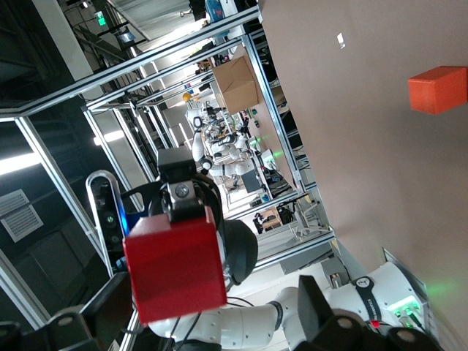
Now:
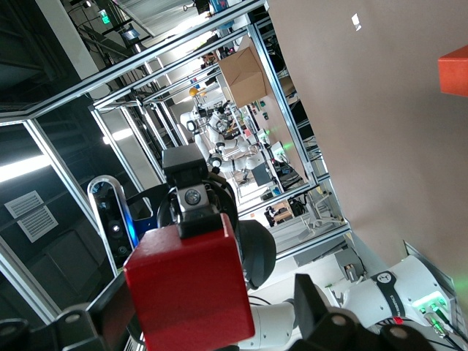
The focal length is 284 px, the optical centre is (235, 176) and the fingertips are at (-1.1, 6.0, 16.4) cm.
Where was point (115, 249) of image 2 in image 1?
[108, 239]
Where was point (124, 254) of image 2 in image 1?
[116, 243]
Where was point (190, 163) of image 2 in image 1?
[181, 162]
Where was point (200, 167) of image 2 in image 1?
[190, 166]
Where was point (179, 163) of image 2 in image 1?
[172, 162]
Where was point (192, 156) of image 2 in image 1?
[183, 156]
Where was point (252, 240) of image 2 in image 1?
[236, 238]
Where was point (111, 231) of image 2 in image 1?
[106, 221]
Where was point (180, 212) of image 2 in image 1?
[170, 203]
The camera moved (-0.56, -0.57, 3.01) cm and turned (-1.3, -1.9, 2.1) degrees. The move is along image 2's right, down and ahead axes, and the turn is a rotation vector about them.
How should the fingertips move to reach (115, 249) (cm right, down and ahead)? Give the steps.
Same point in image 1: (108, 239)
Lens distortion: small
With the camera's turn undone = (108, 239) rotated by (1.3, 1.9, -2.1) degrees = (122, 236)
Disparity in y = 236 − 249 = -13 px
Pixels from centre = 236 − 176 = 60 px
Depth = (focal length × move down − pixels from centre × move ahead) / disparity = (284 × (-0.57) − 60 × 3.01) / (-13) = (-161.88 − 180.6) / (-13) = -342.48 / (-13) = 26.3 cm
Right of the camera = (x − centre x) × depth / focal length = (115 − 235) × 26.3 / 284 = -11.1 cm
Down from the camera = (y − centre y) × depth / focal length = (249 − 176) × 26.3 / 284 = 6.8 cm
From the fingertips = (right, down, depth) − fingertips = (-11.1, 6.8, 26.3) − (-1.1, 6.0, 16.4) = (-10.0, 0.8, 9.9) cm
Between the fingers? no
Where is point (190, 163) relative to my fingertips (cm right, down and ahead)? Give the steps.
Same point in image 1: (181, 162)
Lens distortion: small
With the camera's turn undone = (181, 162) rotated by (1.3, 1.9, -2.1) degrees = (190, 157)
Disparity in y = 157 − 163 = -6 px, too small to triangulate
Depth ≈ 17.8 cm
Right of the camera = (x − centre x) × depth / focal length = (190 − 235) × 17.8 / 284 = -2.8 cm
Down from the camera = (y − centre y) × depth / focal length = (163 − 176) × 17.8 / 284 = -0.8 cm
From the fingertips = (right, down, depth) − fingertips = (-2.8, -0.8, 17.8) − (-1.1, 6.0, 16.4) = (-1.7, -6.8, 1.4) cm
Between the fingers? no
